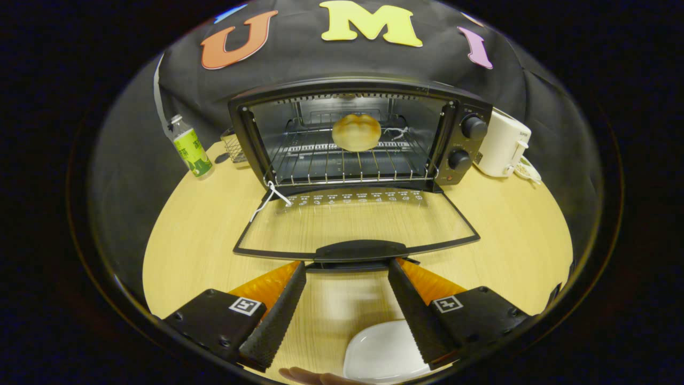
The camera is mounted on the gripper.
**Distance of point (344, 173) relative to the black toaster oven near (459, 133) in mm? Tell me briefly.**
Best guess: 180 millimeters.

**In this picture, how far from the camera is point (292, 235) in mm? Answer in a sentence.**
Point (292, 235) sits about 231 millimeters away.

**Which of point (404, 190) and the round golden bun near (356, 132) is at the front, depth-wise? Tell me briefly.**
Closer: the round golden bun near (356, 132)

**Which is further into the scene, point (344, 173) or point (463, 114)? Answer in a sentence.**
That's point (344, 173).

**Of point (461, 158) and point (419, 98), which has the smaller depth? Tell me briefly.**
Going with point (419, 98).

**Depth order question: does point (395, 104) come after the black toaster oven near (459, 133) going away from the camera?**
Yes

